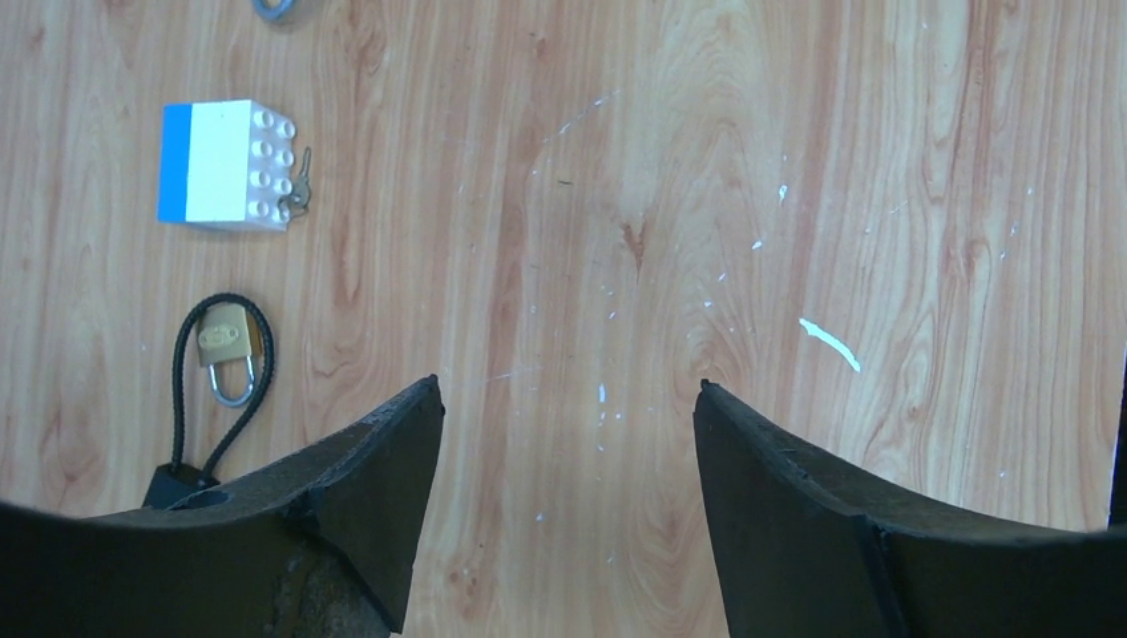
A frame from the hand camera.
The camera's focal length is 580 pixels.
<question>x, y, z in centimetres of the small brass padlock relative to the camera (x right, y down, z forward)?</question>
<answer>(-19.4, 0.8, 32.2)</answer>
